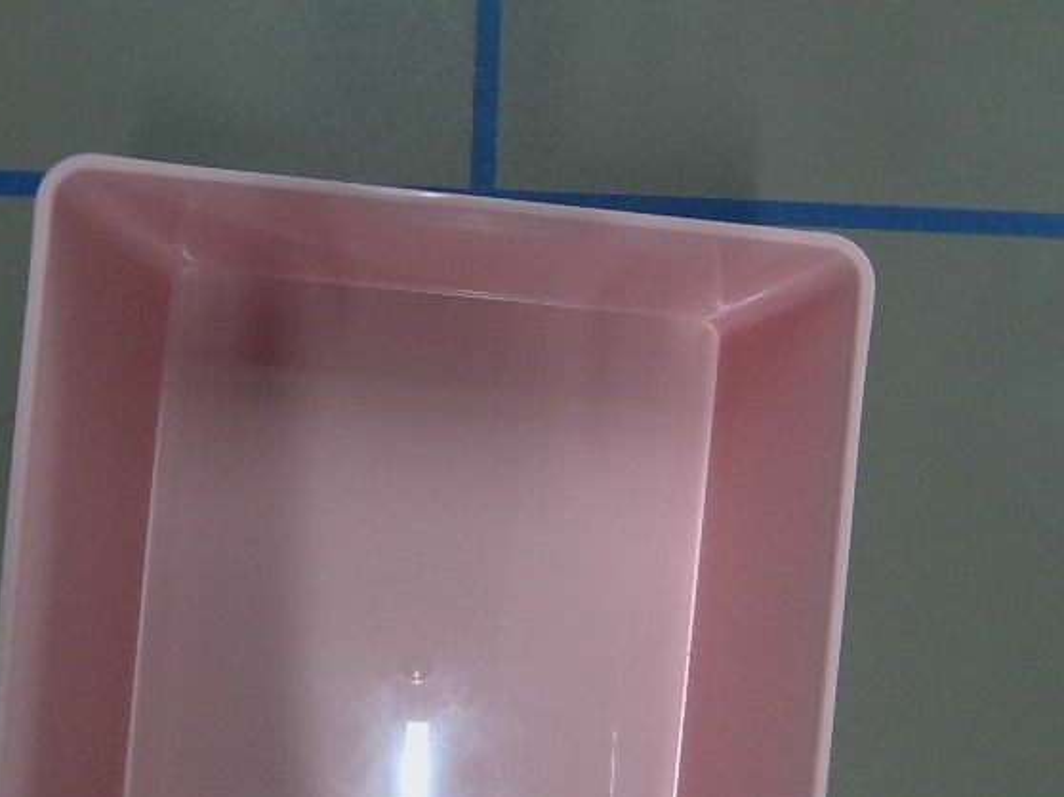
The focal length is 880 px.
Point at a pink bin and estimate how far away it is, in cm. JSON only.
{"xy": [426, 551], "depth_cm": 35.8}
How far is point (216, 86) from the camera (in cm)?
35.4
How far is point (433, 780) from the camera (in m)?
0.359
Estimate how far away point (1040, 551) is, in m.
0.373
